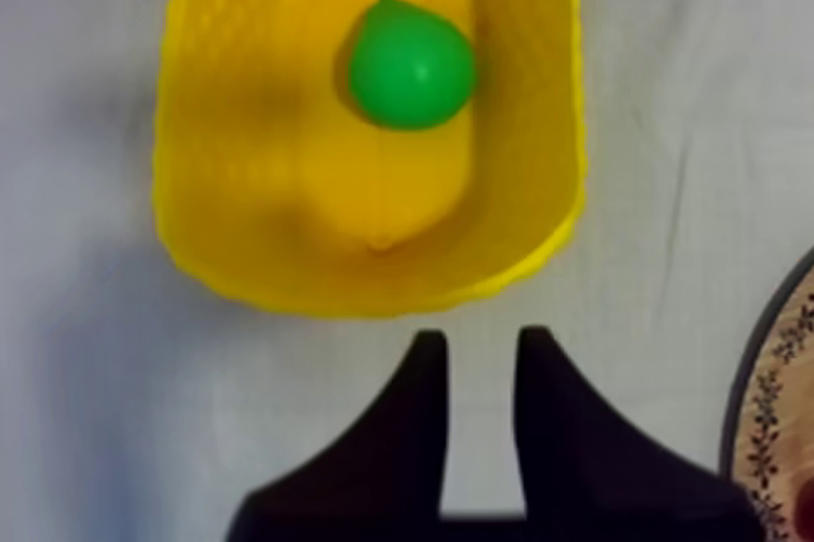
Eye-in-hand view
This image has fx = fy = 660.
3 cm wide hole, the pear pass or not No.
Please estimate how far the pear seen at (409, 65) lies from the yellow basket seen at (244, 161). Answer in cm. Leave out the unit. 10.3
i need the depth for the pear
Answer in cm. Leave out the unit. 32.5
